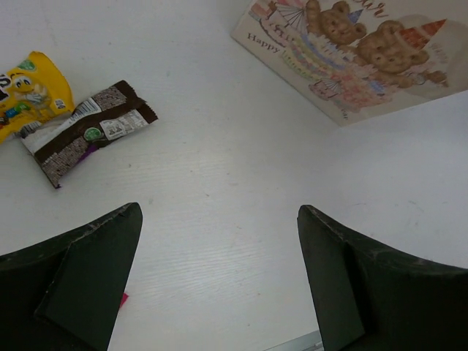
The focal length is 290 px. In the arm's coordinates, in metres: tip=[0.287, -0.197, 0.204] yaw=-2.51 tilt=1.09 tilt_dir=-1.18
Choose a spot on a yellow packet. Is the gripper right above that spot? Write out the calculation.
Yellow packet: at (25, 95)
Going straight down, the gripper lands at: (156, 216)
Error right in the picture ≈ -0.127 m
Error up in the picture ≈ 0.107 m
Picture right, in the arm's axes = (cos(yaw), sin(yaw)) = (cos(-2.51), sin(-2.51)) = (-0.807, -0.590)
Picture up, in the arm's axes = (-sin(yaw), cos(yaw)) = (0.590, -0.807)
Move = error right × picture right + error up × picture up = -0.127 × (-0.807, -0.590) + 0.107 × (0.590, -0.807) = (0.166, -0.011) m
Goal = tip + move = (0.287, -0.197) + (0.166, -0.011) = (0.453, -0.208) m
Length of the move = √(0.166² + (-0.011)²) = 0.166 m
Lined up (within 0.02 m)? 0.166 ≥ 0.02, so no
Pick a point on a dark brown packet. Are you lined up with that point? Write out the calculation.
Dark brown packet: at (88, 130)
Going straight down, the gripper lands at: (156, 216)
Error right in the picture ≈ -0.073 m
Error up in the picture ≈ 0.081 m
Picture right, in the arm's axes = (cos(yaw), sin(yaw)) = (cos(-2.51), sin(-2.51)) = (-0.807, -0.590)
Picture up, in the arm's axes = (-sin(yaw), cos(yaw)) = (0.590, -0.807)
Move = error right × picture right + error up × picture up = -0.073 × (-0.807, -0.590) + 0.081 × (0.590, -0.807) = (0.107, -0.022) m
Goal = tip + move = (0.287, -0.197) + (0.107, -0.022) = (0.394, -0.219) m
Length of the move = √(0.107² + (-0.022)²) = 0.109 m
Lined up (within 0.02 m)? 0.109 ≥ 0.02, so no
